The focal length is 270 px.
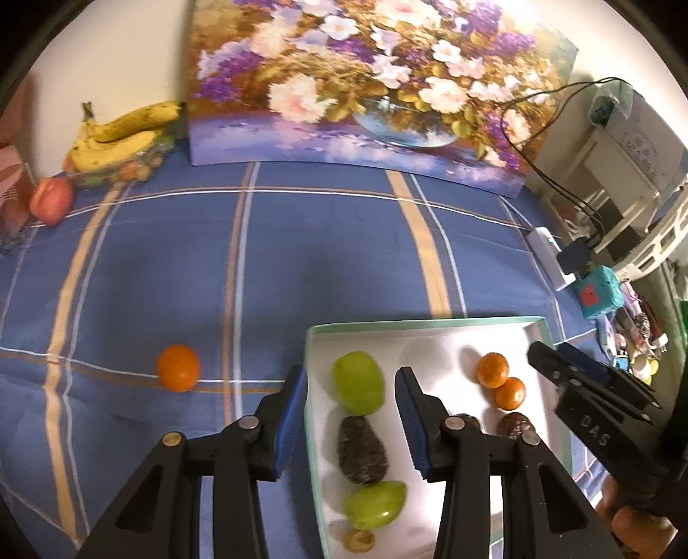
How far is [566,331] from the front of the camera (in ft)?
1.008

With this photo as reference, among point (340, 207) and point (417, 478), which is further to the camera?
point (340, 207)

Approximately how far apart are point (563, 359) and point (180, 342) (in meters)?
0.293

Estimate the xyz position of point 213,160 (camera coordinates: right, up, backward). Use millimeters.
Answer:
(-188, 199, -297)

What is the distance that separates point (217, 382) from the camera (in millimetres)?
191

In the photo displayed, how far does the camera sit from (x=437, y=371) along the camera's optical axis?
23.6 centimetres

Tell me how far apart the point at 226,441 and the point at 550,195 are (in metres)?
0.775

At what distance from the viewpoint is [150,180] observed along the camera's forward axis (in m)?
0.267

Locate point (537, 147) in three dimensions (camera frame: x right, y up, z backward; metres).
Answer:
(0.355, 0.289, -0.332)

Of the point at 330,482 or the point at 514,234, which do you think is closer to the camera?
the point at 330,482

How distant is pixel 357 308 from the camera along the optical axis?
24.7cm

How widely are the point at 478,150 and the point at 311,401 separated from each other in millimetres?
436

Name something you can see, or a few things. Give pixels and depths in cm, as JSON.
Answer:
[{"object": "tray", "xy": [422, 329], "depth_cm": 23.6}, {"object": "loose orange", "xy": [178, 368], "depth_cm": 16.4}]

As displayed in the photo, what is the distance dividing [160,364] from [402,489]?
8.12 inches

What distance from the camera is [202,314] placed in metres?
0.212

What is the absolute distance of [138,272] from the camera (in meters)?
0.210

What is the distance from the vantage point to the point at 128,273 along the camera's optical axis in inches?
8.12

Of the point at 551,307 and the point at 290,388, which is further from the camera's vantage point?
the point at 551,307
